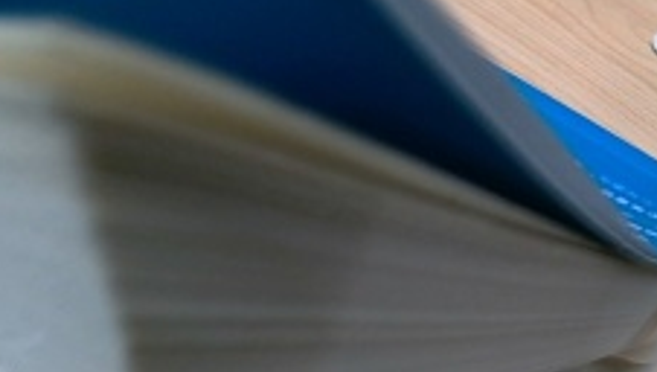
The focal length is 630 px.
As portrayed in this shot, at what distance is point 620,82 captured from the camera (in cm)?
22.1

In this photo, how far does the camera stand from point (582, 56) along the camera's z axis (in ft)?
0.761

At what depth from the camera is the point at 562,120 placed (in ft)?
0.653

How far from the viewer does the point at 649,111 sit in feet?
0.690

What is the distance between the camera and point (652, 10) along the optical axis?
0.250m

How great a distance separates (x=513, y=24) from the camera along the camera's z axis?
0.811ft

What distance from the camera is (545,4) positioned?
25.6cm
